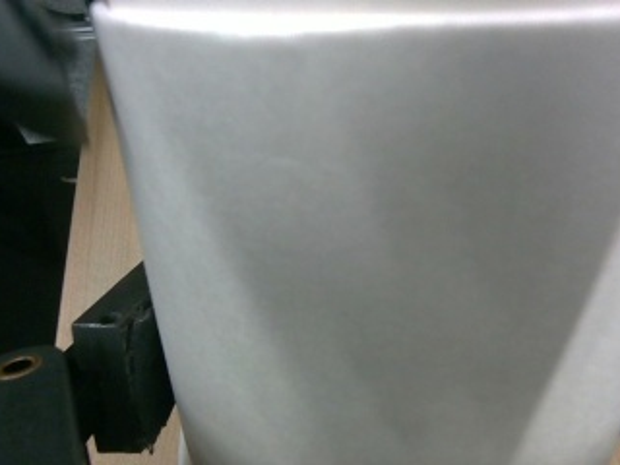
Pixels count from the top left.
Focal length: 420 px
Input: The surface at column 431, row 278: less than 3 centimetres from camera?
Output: no
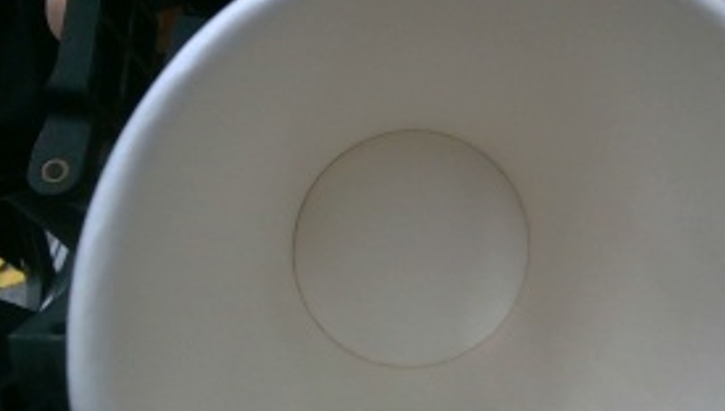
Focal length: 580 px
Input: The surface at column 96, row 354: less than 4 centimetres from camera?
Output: no
